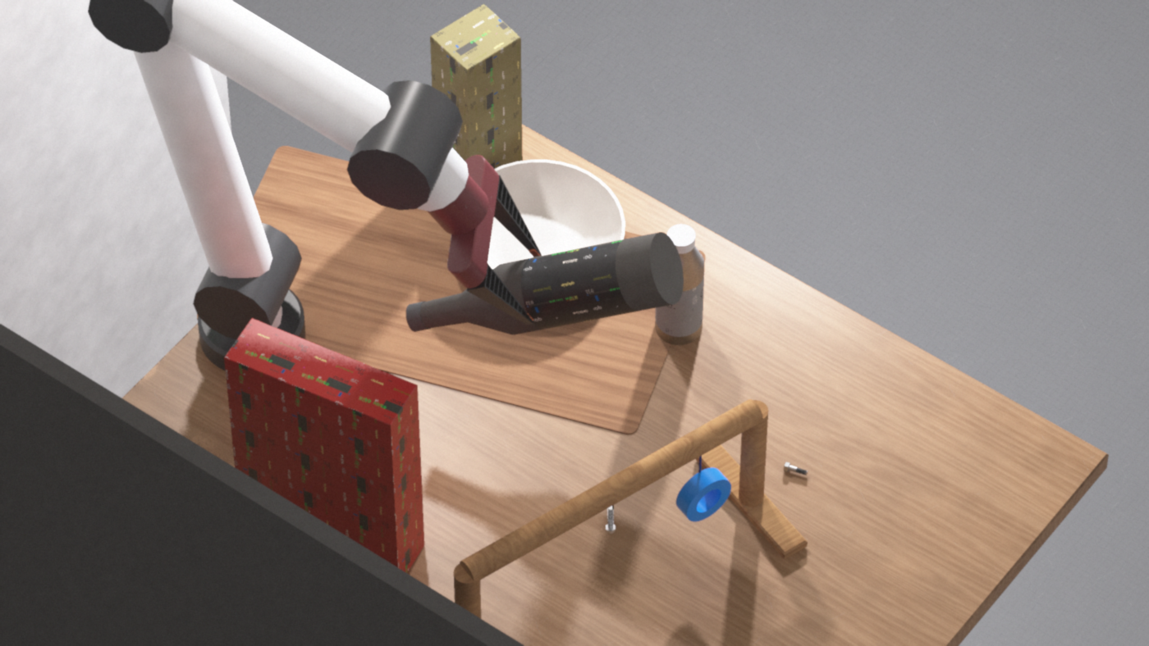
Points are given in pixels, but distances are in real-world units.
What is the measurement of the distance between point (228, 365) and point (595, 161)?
5.460ft

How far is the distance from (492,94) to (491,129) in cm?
5.8

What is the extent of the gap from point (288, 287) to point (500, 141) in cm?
32.7

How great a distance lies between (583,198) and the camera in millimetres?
5174

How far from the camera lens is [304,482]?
4.813 meters

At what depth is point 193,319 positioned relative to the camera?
587.2cm

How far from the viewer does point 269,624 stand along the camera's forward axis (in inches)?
178.82

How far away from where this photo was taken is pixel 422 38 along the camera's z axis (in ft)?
21.174

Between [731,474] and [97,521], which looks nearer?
[97,521]

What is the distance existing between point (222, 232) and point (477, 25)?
1.292 ft

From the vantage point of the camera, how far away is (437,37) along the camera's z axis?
16.632 feet

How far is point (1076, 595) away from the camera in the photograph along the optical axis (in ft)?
19.256

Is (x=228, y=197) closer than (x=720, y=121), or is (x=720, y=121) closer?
(x=228, y=197)

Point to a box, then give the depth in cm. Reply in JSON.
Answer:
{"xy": [482, 84], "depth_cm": 507.8}

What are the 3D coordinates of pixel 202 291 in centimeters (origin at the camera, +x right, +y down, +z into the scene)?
(-39.6, -3.4, 496.2)

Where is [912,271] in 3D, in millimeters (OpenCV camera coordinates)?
(449, -68, 6195)

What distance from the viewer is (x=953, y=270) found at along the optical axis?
6.196 metres

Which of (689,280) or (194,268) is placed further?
(194,268)
